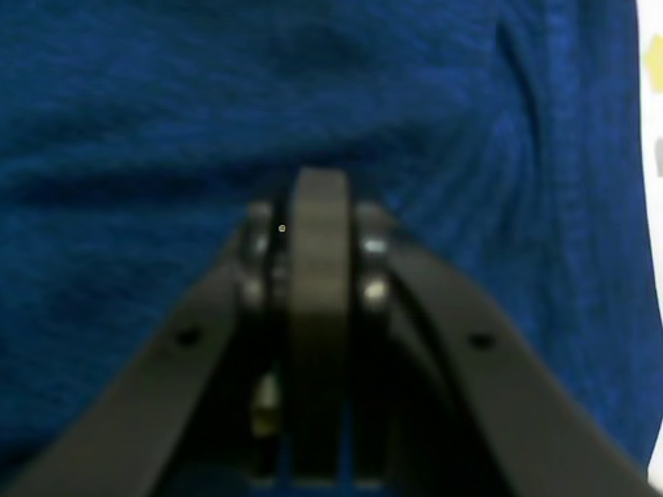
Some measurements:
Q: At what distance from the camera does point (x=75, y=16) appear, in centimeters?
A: 15.4 cm
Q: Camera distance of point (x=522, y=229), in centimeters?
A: 16.2 cm
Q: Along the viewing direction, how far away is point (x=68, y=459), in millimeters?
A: 66 mm
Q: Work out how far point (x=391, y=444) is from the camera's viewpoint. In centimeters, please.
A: 9.8 cm
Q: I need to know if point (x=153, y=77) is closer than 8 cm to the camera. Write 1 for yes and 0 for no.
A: 0
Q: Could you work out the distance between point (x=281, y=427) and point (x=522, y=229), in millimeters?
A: 87 mm
